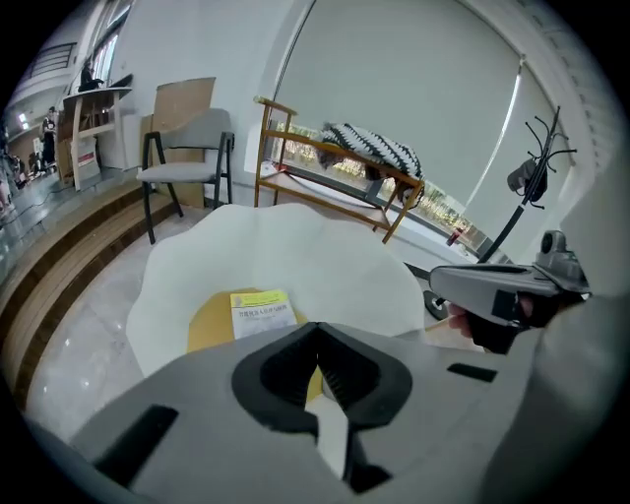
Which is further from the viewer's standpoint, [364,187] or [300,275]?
[364,187]

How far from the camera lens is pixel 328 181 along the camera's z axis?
113.0 centimetres

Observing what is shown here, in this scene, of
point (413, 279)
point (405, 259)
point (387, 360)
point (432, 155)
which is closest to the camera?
point (387, 360)

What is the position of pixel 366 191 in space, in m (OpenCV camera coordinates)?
(0.424, -0.480, 1.115)

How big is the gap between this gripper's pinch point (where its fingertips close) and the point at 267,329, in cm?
36.3

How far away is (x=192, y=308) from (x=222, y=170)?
2.451ft

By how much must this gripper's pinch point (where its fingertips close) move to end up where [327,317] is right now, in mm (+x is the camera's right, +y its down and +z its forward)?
(35, 170, 358)

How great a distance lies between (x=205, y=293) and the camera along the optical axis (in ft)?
1.206

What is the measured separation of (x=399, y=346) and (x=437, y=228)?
1589 millimetres

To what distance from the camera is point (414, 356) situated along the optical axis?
54 mm

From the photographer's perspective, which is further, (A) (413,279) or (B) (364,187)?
(B) (364,187)

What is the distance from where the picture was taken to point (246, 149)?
791 millimetres

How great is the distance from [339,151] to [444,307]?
5.378 feet

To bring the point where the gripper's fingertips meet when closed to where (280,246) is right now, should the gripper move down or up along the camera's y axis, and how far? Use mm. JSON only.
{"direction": "up", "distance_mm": 67}

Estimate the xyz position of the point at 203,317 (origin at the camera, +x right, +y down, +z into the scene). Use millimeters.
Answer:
(-305, 184, 332)

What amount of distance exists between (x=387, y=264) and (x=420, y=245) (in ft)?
2.611

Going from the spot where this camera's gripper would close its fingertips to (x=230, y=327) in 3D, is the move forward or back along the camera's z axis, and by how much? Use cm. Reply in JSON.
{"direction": "forward", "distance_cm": 24.4}

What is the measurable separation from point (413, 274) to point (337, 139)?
127.7 cm

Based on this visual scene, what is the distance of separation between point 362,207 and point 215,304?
2.603ft

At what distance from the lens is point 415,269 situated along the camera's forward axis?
1.160 m

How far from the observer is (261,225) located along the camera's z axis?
1.605ft

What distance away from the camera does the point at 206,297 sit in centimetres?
36.7

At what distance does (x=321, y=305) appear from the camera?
1.602 feet

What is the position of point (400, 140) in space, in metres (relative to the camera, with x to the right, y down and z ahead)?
(0.582, -0.750, 0.784)

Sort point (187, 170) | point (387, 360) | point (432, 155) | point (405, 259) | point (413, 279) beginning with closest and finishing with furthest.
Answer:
point (387, 360)
point (413, 279)
point (187, 170)
point (432, 155)
point (405, 259)

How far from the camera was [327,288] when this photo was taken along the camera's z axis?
0.493 meters

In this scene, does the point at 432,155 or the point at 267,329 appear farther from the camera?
the point at 432,155
